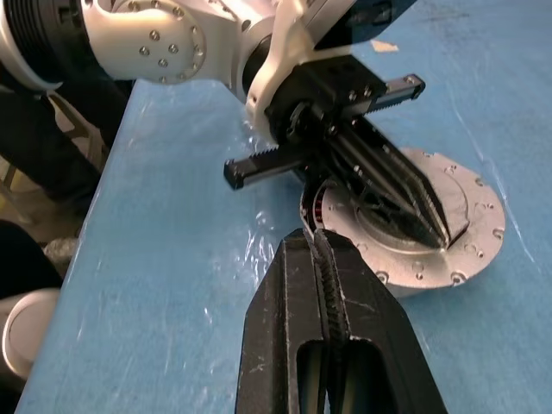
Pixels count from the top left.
Question: Which is the far one, the point at [299, 47] or the lid at [461, 193]?
1: the lid at [461, 193]
2: the point at [299, 47]
Answer: 1: the lid at [461, 193]

Question: Which is the far one, the motor housing at [406, 260] or the point at [374, 276]?
1: the motor housing at [406, 260]
2: the point at [374, 276]
Answer: 1: the motor housing at [406, 260]

Question: Which is the far one, the point at [205, 240] or the point at [226, 137]?
1: the point at [226, 137]
2: the point at [205, 240]
Answer: 1: the point at [226, 137]

